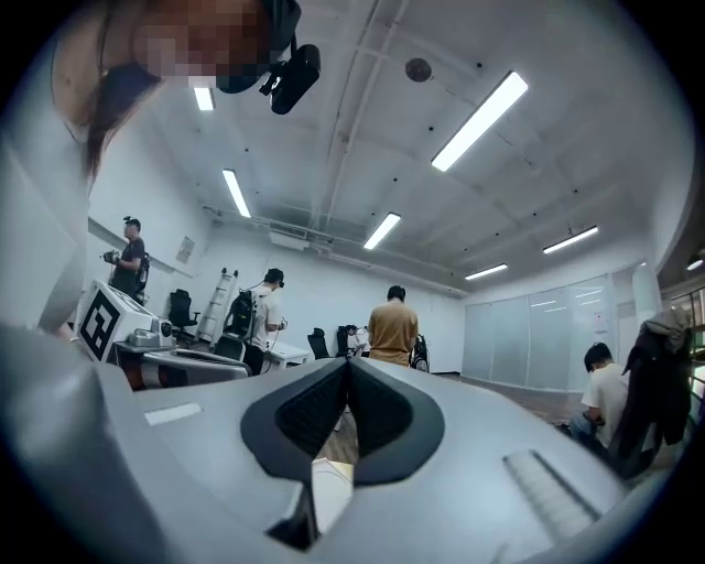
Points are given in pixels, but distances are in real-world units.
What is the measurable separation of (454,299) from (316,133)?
16.739ft

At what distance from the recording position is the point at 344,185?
8.870ft

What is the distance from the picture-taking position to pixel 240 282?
3.357 m

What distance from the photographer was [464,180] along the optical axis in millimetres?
2113

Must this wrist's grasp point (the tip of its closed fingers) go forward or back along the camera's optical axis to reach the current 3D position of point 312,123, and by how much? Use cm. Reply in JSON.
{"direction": "forward", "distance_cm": 147.5}

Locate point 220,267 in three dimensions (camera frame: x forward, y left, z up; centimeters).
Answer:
(331.6, 303.2, 23.2)

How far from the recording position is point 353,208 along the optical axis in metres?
3.269

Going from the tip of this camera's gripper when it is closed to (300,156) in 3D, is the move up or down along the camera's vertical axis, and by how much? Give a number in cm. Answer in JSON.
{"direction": "up", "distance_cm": 180.4}

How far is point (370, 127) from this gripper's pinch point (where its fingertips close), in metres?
2.519

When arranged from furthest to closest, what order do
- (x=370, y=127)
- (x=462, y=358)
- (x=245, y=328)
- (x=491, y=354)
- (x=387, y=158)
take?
(x=462, y=358) → (x=491, y=354) → (x=387, y=158) → (x=370, y=127) → (x=245, y=328)

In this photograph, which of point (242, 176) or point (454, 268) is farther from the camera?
point (454, 268)

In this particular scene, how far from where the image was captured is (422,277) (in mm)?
4154

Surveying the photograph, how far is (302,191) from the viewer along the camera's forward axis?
273.8cm

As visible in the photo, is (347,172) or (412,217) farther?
(412,217)

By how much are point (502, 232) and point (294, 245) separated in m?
4.754

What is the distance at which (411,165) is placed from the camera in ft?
7.015

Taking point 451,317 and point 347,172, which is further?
point 451,317

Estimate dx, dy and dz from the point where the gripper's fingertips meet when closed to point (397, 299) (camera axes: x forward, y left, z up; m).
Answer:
(1.406, -0.440, -0.152)

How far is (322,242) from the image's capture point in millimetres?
3567

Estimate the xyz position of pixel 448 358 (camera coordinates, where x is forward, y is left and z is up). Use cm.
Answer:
(391.7, -269.6, -224.0)

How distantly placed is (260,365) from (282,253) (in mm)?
2896

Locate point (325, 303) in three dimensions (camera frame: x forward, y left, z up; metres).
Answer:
(3.662, 0.562, -0.591)

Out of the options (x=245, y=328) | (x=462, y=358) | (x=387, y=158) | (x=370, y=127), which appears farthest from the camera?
(x=462, y=358)

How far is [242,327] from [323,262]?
108.75 inches

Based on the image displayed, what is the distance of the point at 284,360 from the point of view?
1410 mm

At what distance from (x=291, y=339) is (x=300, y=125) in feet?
12.152

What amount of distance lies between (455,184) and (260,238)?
13.691ft
